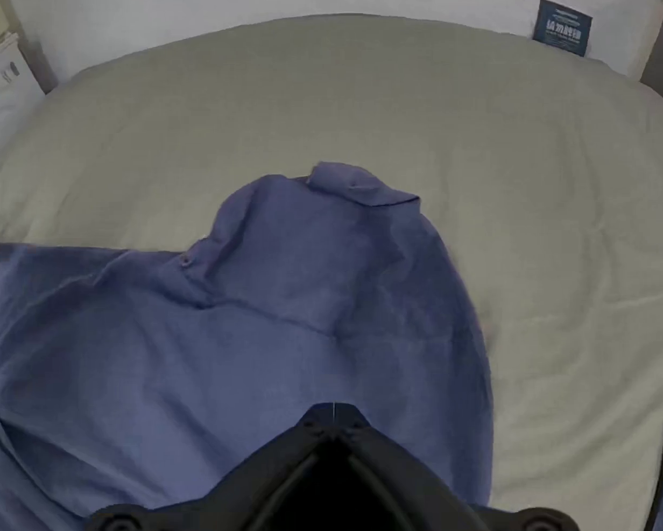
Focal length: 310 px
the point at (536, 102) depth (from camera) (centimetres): 33.7
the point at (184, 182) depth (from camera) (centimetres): 29.3
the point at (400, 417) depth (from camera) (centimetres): 16.6
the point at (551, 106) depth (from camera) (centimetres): 33.0
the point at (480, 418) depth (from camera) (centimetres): 16.1
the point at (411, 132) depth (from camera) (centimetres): 30.3
